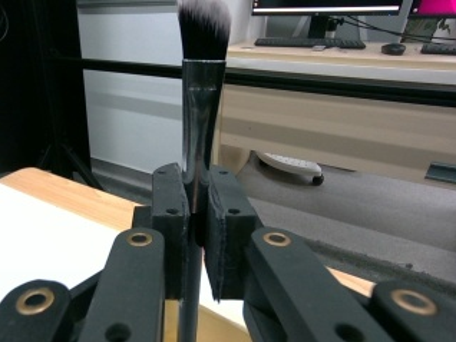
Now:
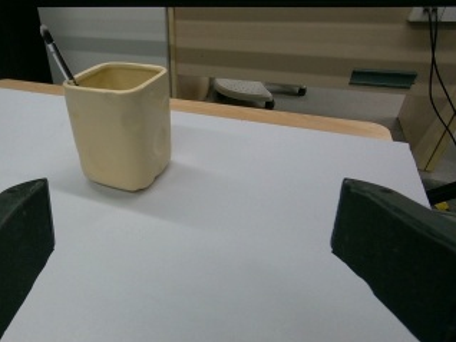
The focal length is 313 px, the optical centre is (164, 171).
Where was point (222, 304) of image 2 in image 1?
out of view
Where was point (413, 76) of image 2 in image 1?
out of view
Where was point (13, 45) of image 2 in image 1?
[54, 101]
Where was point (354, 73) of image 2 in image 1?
[432, 167]
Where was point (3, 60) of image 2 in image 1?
[42, 115]
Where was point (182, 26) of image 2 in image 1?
[231, 96]
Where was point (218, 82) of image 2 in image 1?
[261, 149]
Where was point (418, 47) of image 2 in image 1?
out of view
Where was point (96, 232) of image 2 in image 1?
out of view
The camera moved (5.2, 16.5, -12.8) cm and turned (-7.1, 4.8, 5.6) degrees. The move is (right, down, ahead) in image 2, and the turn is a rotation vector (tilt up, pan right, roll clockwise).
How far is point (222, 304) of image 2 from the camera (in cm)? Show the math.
Same point in image 1: out of view, so can't triangulate
Estimated depth ≈ 21.3 cm
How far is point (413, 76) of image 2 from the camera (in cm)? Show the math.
Same point in image 1: out of view, so can't triangulate
Estimated depth ≈ 117.4 cm
